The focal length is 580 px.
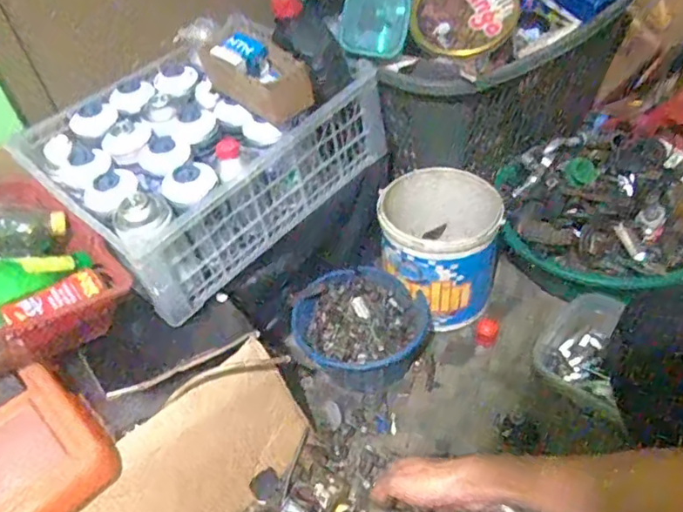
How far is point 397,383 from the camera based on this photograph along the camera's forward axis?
2.768ft

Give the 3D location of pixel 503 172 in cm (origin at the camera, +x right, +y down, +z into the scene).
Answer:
(26.3, -13.5, 93.5)

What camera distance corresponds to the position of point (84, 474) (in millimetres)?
619

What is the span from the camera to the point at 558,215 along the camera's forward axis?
0.852 meters

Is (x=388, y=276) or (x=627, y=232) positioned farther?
(x=388, y=276)

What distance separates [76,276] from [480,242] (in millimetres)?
514

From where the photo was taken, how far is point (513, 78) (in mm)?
854

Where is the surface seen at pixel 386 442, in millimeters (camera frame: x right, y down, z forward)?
(62, 259, 789)

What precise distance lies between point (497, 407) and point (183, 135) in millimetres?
577

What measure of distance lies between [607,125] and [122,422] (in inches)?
44.50

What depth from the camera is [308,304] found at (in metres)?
0.880

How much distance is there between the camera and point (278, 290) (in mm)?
883

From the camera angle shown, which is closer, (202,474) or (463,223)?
(202,474)

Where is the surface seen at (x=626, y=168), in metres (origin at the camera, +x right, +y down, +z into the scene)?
(0.431, -0.132, 0.858)

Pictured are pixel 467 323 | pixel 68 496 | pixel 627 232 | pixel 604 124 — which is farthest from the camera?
pixel 604 124

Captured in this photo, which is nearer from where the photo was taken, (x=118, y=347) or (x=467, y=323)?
(x=118, y=347)

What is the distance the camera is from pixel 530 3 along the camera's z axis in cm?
98.0

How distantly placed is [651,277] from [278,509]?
598 mm

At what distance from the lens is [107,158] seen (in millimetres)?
763

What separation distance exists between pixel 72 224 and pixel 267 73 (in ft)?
1.004

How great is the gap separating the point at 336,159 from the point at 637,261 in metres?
0.449

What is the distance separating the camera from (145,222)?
65.8 centimetres

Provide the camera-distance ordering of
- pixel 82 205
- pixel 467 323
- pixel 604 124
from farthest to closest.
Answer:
pixel 604 124
pixel 467 323
pixel 82 205
